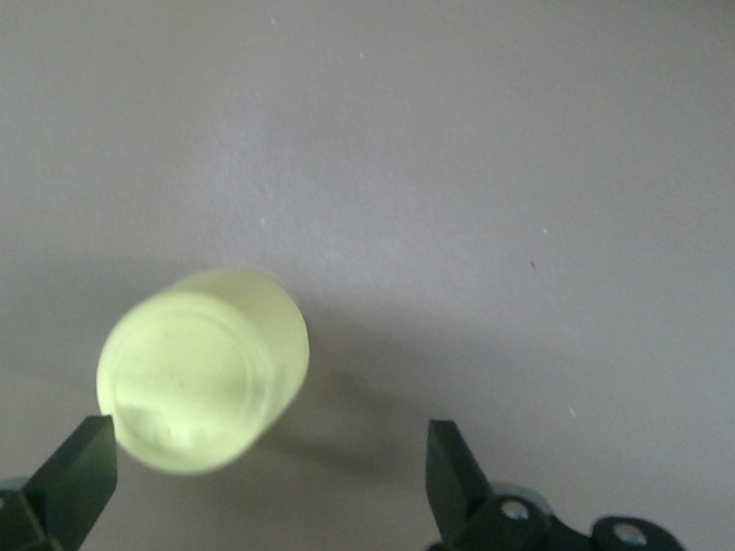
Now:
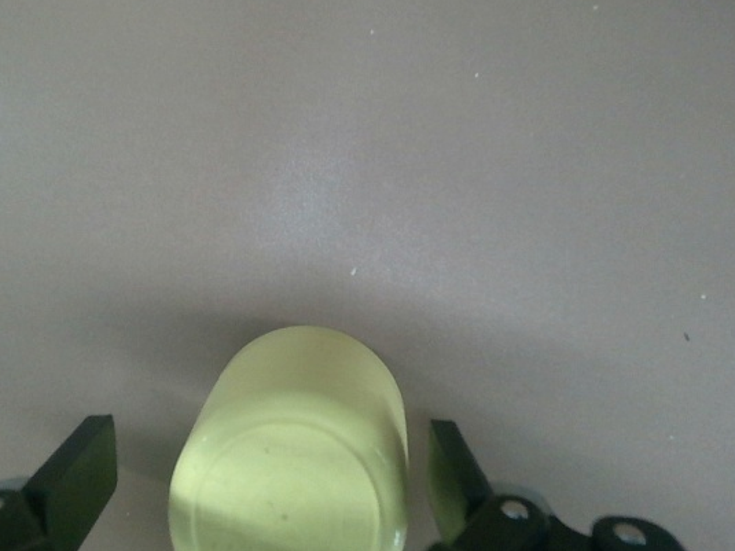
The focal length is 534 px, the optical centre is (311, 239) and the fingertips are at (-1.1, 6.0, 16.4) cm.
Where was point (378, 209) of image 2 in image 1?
[282, 168]
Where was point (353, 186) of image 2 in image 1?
[261, 150]
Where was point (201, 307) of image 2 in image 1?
[137, 256]
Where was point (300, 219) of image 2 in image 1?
[217, 179]
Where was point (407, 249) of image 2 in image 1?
[306, 201]
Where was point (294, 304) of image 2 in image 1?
[215, 251]
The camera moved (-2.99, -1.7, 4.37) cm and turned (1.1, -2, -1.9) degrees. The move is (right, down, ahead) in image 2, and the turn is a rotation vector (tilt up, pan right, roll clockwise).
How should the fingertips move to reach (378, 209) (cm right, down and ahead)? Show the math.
Match in image 1: (282, 168)
Lens distortion: small
Corrected for the turn = (282, 168) rotated by (-1.1, 2, 1.9) degrees = (303, 178)
Parallax in x = 303 − 378 = -75 px
Pixels from centre = 303 − 311 = -8 px
Depth = (focal length × move right − pixels from centre × move ahead) ÷ parallax = (534 × (-2.99) − (-8) × 4.37) ÷ (-75) = (-1596.66 − (-34.96)) ÷ (-75) = -1561.7 ÷ (-75) = 20.8 cm
Right of the camera = (x − centre x) × depth ÷ focal length = (378 − 311) × 20.8 ÷ 534 = 2.6 cm
Down from the camera = (y − centre y) × depth ÷ focal length = (209 − 239) × 20.8 ÷ 534 = -1.2 cm
From the fingertips = (right, down, depth) − fingertips = (2.6, -1.2, 20.8) − (-1.1, 6.0, 16.4) = (3.7, -7.2, 4.4) cm
Would closing now pinch that exact spot? no
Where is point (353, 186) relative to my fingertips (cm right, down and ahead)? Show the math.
Match in image 1: (261, 150)
Lens distortion: small
Corrected for the turn = (261, 150) rotated by (-1.1, 2, 1.9) degrees = (283, 159)
Parallax in x = 283 − 353 = -70 px
Pixels from centre = 283 − 311 = -28 px
Depth = (focal length × move right − pixels from centre × move ahead) ÷ parallax = (534 × (-2.99) − (-28) × 4.37) ÷ (-70) = (-1596.66 − (-122.36)) ÷ (-70) = -1474.3 ÷ (-70) = 21.1 cm
Right of the camera = (x − centre x) × depth ÷ focal length = (353 − 311) × 21.1 ÷ 534 = 1.7 cm
Down from the camera = (y − centre y) × depth ÷ focal length = (186 − 239) × 21.1 ÷ 534 = -2.1 cm
From the fingertips = (right, down, depth) − fingertips = (1.7, -2.1, 21.1) − (-1.1, 6.0, 16.4) = (2.8, -8.1, 4.7) cm
Would closing now pinch that exact spot? no
